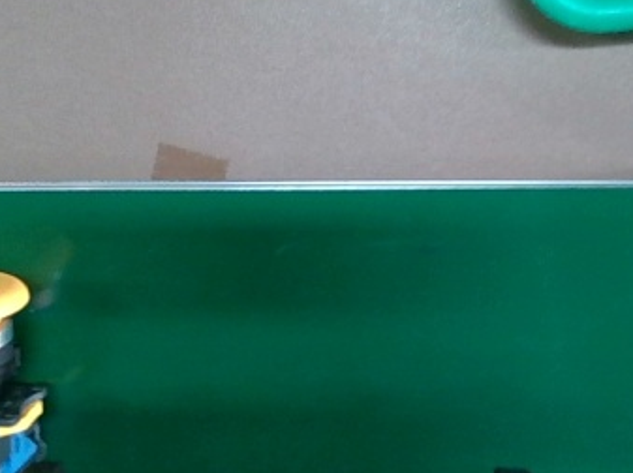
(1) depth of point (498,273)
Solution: about 8.8 inches
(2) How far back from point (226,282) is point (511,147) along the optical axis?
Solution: about 2.4 inches
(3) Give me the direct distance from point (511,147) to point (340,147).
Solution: about 2.7 inches
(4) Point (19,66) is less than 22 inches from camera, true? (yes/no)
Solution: yes
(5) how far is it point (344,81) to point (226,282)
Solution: about 4.1 inches
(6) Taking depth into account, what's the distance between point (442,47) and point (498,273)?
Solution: about 4.1 inches
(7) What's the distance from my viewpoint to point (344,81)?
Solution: about 11.3 inches
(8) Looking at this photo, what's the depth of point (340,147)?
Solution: about 11.5 inches
